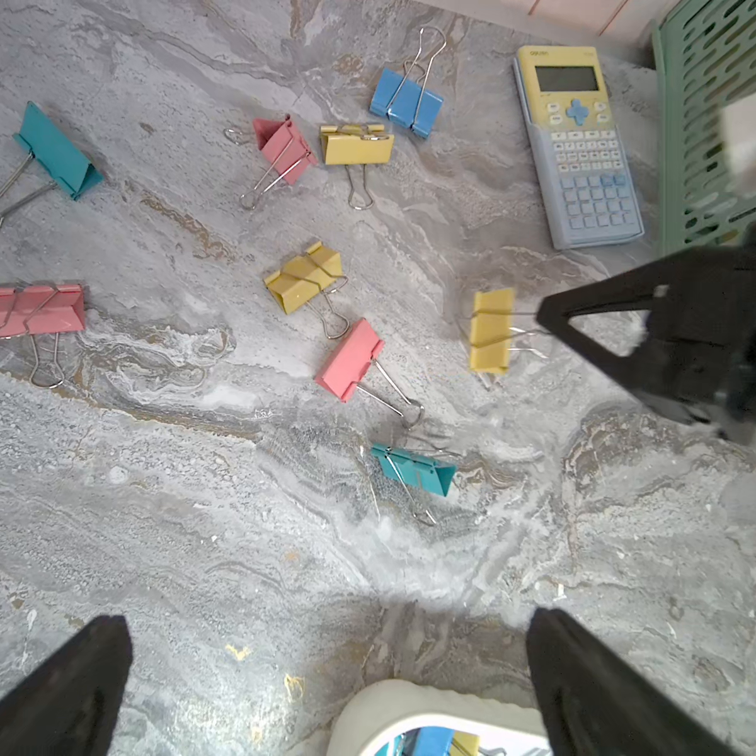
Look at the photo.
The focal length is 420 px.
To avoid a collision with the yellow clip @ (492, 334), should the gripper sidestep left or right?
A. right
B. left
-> B. left
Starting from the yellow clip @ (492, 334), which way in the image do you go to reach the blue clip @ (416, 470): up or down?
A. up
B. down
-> B. down
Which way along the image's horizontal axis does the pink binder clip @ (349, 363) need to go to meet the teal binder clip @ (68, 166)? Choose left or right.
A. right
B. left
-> B. left
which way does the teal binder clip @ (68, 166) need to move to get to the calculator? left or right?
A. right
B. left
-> A. right
